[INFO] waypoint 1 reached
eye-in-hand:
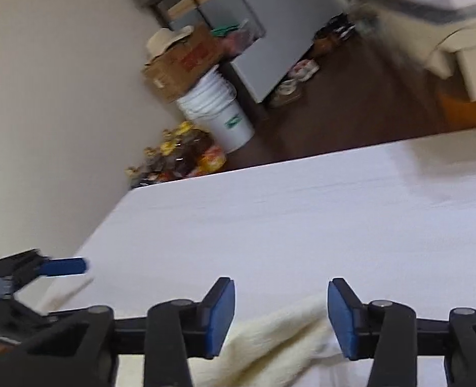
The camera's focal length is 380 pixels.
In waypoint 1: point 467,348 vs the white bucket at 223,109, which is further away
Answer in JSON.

{"estimate": "white bucket at 223,109"}

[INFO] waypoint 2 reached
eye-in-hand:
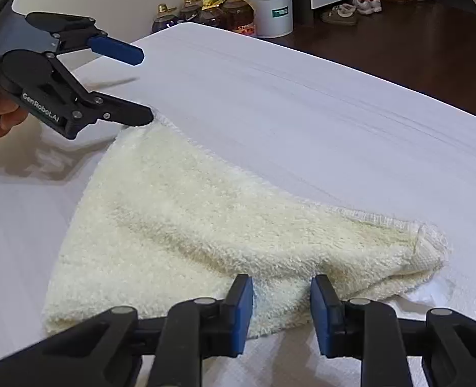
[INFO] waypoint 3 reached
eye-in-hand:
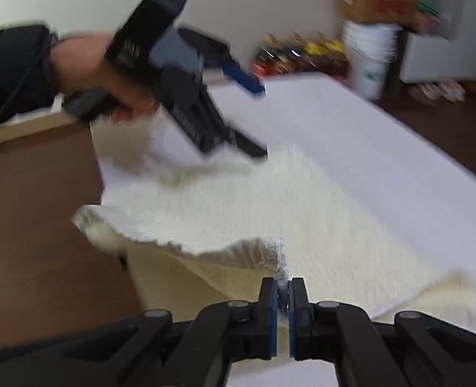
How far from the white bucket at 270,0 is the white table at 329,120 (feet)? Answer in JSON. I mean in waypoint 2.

{"estimate_ft": 6.0}

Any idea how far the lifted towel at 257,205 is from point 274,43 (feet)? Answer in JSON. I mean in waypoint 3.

{"estimate_ft": 5.7}

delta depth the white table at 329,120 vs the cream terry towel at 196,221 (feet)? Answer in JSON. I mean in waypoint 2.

{"estimate_ft": 0.2}

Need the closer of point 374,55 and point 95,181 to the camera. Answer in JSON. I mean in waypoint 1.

{"estimate": "point 95,181"}

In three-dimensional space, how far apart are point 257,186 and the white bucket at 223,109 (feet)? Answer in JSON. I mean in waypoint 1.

{"estimate_ft": 5.8}

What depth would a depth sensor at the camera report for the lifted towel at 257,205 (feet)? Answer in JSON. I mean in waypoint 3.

{"estimate_ft": 1.1}

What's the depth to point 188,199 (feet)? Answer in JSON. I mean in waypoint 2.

{"estimate_ft": 0.8}

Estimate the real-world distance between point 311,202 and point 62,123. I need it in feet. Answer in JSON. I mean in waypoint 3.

{"estimate_ft": 5.7}

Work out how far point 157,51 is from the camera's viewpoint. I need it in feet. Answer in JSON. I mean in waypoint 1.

{"estimate_ft": 6.6}

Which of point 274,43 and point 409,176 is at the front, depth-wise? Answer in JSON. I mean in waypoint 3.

{"estimate": "point 409,176"}

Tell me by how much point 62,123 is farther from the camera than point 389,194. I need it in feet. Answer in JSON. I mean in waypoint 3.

{"estimate_ft": 4.5}

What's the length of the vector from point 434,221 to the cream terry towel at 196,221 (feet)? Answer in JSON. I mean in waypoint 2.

{"estimate_ft": 0.5}

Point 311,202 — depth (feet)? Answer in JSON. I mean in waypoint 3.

{"estimate_ft": 1.1}

